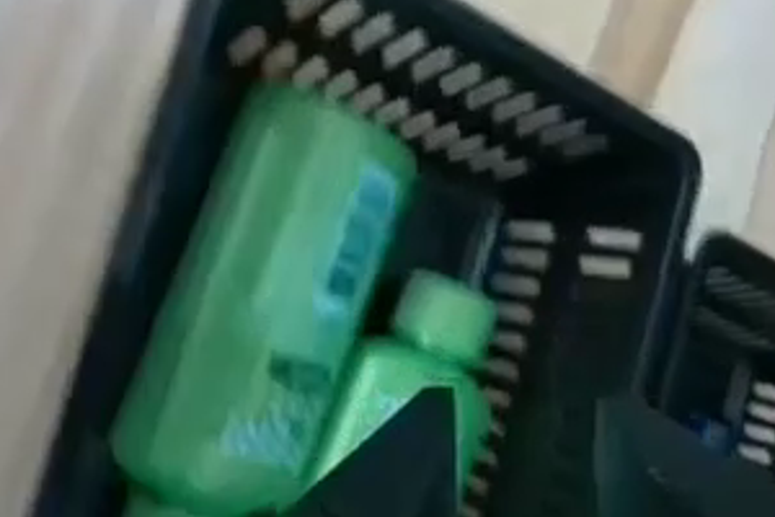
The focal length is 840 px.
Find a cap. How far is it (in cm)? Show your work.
Location: (445, 314)
Opposite edges: (402, 300), (488, 334)
Apparent size = √((488 − 402)² + (334 − 300)²) = 92 px
Actual size ≈ 2.1 cm
Depth = focal length × actual size / apparent size = 840 × 2.1 / 92 = 19.2 cm
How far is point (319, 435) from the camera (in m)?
0.167
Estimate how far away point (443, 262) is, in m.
0.205
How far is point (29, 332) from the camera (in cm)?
15.8
